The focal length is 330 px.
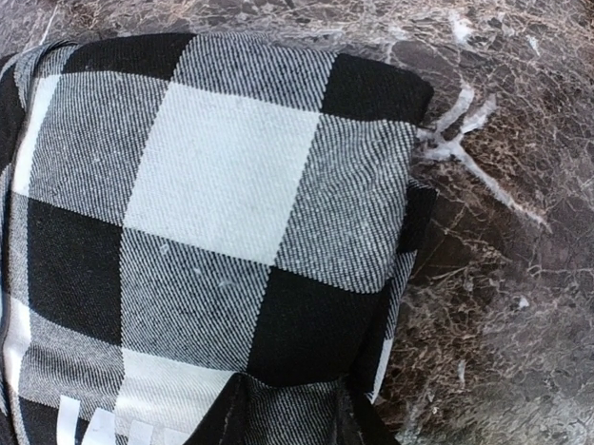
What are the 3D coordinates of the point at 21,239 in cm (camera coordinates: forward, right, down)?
(9.1, -10.2, 0.6)

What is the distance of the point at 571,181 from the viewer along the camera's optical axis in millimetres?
87

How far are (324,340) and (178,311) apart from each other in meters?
0.042

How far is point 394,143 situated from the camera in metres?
0.080

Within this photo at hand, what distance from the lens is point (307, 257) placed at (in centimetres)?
8.4

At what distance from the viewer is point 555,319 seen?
0.087 metres

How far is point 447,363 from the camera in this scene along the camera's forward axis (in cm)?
9.5

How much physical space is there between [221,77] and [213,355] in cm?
8.0

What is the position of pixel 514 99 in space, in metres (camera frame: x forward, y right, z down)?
(0.092, 0.077, -0.043)

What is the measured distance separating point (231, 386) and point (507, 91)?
130 millimetres

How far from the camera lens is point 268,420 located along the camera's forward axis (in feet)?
0.290

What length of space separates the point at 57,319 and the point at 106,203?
2.03 inches

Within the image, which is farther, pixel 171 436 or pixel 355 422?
pixel 171 436

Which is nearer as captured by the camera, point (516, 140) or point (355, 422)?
point (355, 422)

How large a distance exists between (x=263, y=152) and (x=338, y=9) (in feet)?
0.229

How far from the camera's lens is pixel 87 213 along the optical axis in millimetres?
86

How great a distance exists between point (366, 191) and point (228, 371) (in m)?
0.065

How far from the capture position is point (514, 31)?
0.091 metres

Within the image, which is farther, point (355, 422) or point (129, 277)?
point (129, 277)

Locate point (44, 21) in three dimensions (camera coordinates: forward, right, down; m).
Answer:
(0.142, -0.167, -0.134)

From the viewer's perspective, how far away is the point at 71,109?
8.4 centimetres
